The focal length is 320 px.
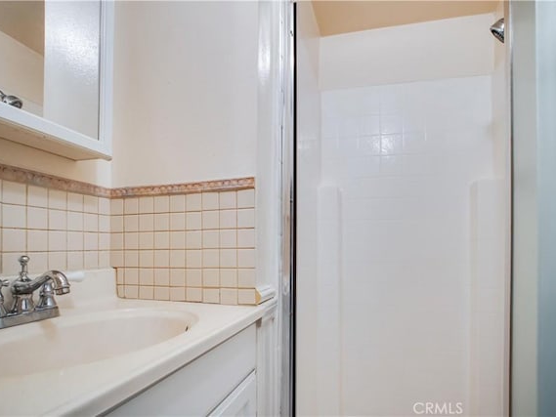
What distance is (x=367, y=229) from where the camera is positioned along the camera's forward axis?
1695mm

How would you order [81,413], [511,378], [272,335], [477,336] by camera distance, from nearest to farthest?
[81,413] → [511,378] → [272,335] → [477,336]

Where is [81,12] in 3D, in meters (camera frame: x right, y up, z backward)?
(-0.54, 0.54, -0.90)

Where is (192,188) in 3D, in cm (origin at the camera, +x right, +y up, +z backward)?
(-25, 6, -95)

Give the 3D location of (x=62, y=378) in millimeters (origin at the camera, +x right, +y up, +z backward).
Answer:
(-258, -203, -393)

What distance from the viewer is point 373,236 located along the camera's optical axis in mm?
1683

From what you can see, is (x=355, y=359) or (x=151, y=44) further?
(x=355, y=359)

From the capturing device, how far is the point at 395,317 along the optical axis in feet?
5.33

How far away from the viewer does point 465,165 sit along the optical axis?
1.59m

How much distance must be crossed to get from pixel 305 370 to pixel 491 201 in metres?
1.15

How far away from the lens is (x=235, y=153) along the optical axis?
0.92 metres

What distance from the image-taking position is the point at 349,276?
170 cm

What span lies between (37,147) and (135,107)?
0.31 meters

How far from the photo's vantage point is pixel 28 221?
0.79m

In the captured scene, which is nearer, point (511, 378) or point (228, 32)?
point (511, 378)

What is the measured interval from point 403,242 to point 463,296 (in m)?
0.37

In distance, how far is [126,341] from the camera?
2.64 ft

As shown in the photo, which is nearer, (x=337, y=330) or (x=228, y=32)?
(x=228, y=32)

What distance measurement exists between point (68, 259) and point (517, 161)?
1.03 m

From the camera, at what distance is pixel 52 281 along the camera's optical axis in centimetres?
72

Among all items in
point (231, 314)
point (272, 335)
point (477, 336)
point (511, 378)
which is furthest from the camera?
point (477, 336)

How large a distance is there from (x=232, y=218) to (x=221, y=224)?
4 centimetres

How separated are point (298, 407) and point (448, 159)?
1.34 m
